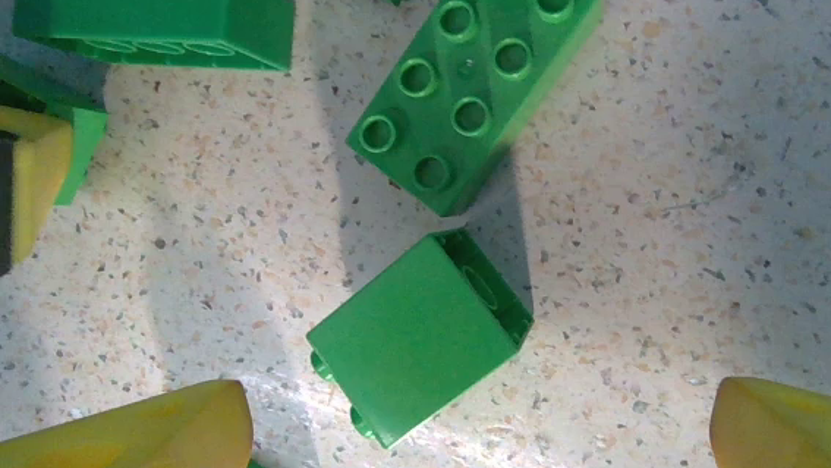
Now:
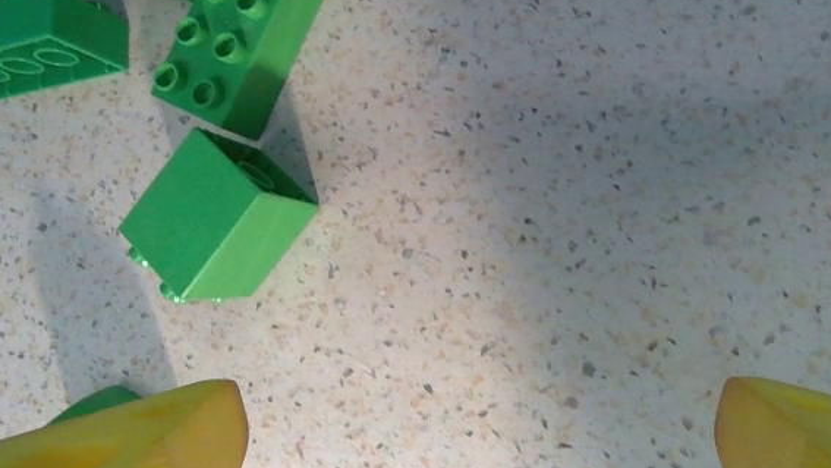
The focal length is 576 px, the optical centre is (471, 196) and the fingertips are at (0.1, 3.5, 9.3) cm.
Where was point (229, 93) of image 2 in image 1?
[460, 176]
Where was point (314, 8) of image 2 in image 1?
[567, 60]
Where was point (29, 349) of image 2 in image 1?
[136, 384]
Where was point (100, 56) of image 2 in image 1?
[265, 59]
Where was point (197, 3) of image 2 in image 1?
[426, 33]
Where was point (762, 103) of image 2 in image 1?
out of view
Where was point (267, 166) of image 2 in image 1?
[487, 273]
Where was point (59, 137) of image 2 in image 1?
[188, 134]
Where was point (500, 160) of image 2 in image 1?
[784, 328]
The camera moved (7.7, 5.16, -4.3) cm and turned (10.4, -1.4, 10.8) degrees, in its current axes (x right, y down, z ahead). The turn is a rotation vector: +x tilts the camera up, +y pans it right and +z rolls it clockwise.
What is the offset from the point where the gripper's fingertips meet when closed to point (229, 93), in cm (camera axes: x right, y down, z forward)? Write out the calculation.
Match in image 1: (460, 176)
Lens distortion: small
With the camera's turn undone = (460, 176) rotated by (-10.4, 1.4, -10.8) degrees = (480, 282)
Parallax in x = 480 - 229 = 251 px
Pixels from centre = 480 - 471 = 9 px
Depth = (focal length * move right - pixels from centre * move ahead) / parallax = (576 * 7.7 - 9 * (-4.3)) / 251 = (4435.2 - (-38.7)) / 251 = 4473.9 / 251 = 17.8 cm
Right of the camera = (x - centre x) * depth / focal length = (229 - 471) * 17.8 / 576 = -7.5 cm
Down from the camera = (y - centre y) * depth / focal length = (93 - 196) * 17.8 / 576 = -3.2 cm
From the fingertips = (right, down, depth) - fingertips = (-7.5, -3.2, 17.8) - (0.1, 3.5, 9.3) = (-7.6, -6.7, 8.5) cm
Is that point where the fingertips would close? no
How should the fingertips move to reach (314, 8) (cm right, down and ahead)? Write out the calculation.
Match in image 1: (567, 60)
Lens distortion: small
With the camera's turn undone = (567, 60) rotated by (-10.4, 1.4, -10.8) degrees = (562, 150)
Parallax in x = 562 - 314 = 248 px
Pixels from centre = 562 - 471 = 91 px
Depth = (focal length * move right - pixels from centre * move ahead) / parallax = (576 * 7.7 - 91 * (-4.3)) / 248 = (4435.2 - (-391.3)) / 248 = 4826.5 / 248 = 19.5 cm
Right of the camera = (x - centre x) * depth / focal length = (314 - 471) * 19.5 / 576 = -5.3 cm
Down from the camera = (y - centre y) * depth / focal length = (8 - 196) * 19.5 / 576 = -6.4 cm
From the fingertips = (right, down, depth) - fingertips = (-5.3, -6.4, 19.5) - (0.1, 3.5, 9.3) = (-5.4, -9.9, 10.2) cm
Is that point where the fingertips would close? no
